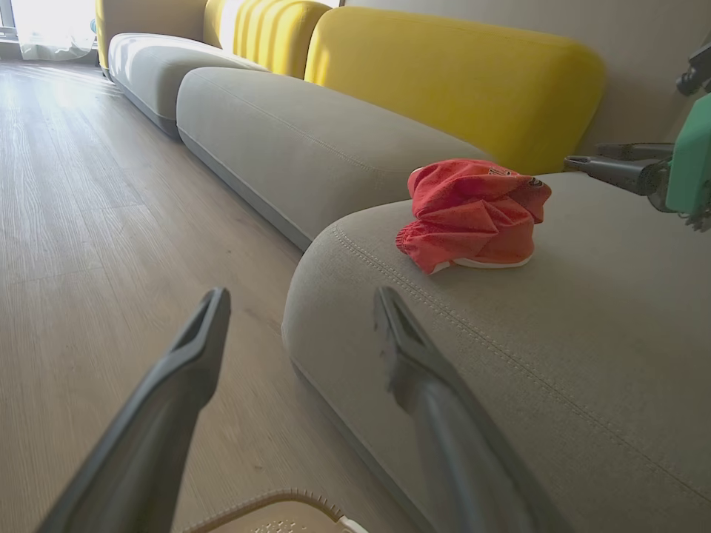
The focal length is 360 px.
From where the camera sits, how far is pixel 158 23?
7.298 feet

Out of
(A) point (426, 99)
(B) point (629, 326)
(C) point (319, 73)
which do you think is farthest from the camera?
(C) point (319, 73)

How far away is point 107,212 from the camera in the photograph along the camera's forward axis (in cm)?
100.0

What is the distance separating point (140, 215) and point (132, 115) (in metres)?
1.195

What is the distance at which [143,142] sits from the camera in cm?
154.6

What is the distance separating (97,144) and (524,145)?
64.63 inches

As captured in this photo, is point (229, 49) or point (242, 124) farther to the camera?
point (229, 49)

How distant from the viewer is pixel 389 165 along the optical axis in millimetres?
789

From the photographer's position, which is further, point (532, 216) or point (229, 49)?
point (229, 49)

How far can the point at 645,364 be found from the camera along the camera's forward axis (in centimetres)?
36.5

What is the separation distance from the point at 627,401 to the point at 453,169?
0.898 feet

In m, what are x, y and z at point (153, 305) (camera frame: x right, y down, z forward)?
(-0.439, 0.086, 0.743)

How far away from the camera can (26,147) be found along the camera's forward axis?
1242 mm

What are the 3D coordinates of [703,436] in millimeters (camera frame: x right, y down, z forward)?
(289, 141, 322)

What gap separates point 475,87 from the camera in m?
1.161

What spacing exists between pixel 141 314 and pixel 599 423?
2.505 ft

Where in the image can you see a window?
(9, 21)

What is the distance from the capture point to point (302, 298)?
0.530 meters
